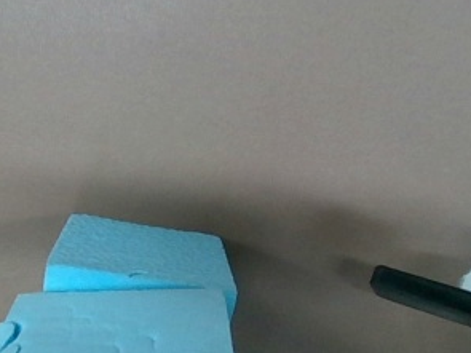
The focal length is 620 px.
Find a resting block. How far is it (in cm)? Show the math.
Location: (102, 253)
Edges: (53, 251), (231, 276)
Size in the image = sqrt((231 - 53)^2 + (276 - 251)^2) = 180 px
True size: about 5.7 cm
Distance = focal length * true size / size in the image = 620 * 5.7 / 180 = 19.6 cm
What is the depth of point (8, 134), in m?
0.234
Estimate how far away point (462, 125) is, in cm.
23.6
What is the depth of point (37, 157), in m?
0.236
